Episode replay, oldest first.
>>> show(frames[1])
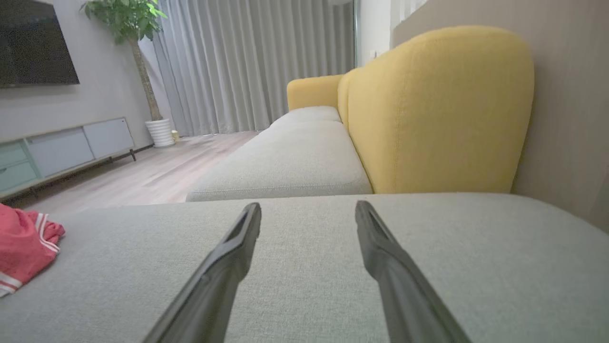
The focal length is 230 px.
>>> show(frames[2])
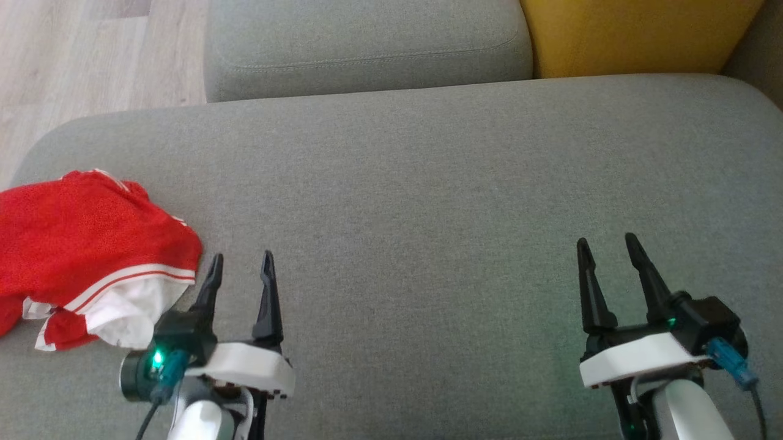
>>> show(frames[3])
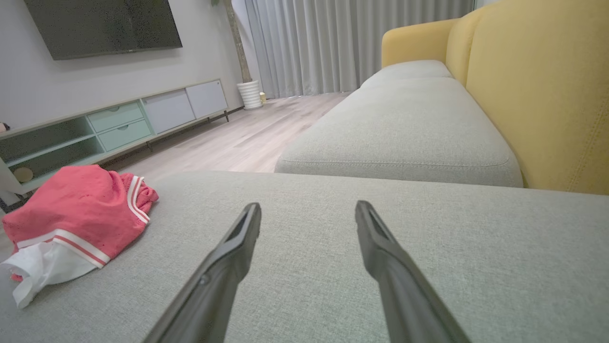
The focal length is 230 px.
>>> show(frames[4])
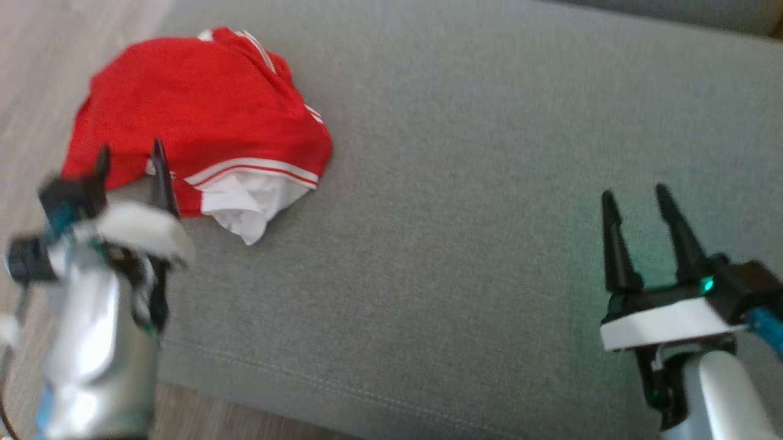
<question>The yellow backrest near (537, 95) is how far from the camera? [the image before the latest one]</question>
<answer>Close to 0.44 m.</answer>
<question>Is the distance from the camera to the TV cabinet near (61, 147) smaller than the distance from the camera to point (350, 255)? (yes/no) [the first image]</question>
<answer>no</answer>
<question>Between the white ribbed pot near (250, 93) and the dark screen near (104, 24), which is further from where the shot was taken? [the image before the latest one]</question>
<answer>The white ribbed pot is further.</answer>
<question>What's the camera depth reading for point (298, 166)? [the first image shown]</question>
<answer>Roughly 0.72 m.</answer>
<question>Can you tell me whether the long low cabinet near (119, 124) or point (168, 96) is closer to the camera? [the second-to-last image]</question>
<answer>It looks like the long low cabinet near (119, 124) is nearer.</answer>
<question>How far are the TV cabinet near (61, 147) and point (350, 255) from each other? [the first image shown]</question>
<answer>2.66 m</answer>
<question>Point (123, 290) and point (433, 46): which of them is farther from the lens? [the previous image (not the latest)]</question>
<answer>Point (433, 46) is further away.</answer>
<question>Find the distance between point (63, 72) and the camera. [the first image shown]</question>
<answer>2.09 m, roughly.</answer>
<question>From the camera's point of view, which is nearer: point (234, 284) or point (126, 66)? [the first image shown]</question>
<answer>Closer: point (234, 284)</answer>
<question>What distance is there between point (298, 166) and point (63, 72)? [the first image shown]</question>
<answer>2.85 m</answer>
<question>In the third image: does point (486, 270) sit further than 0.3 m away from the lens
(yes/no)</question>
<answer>no</answer>
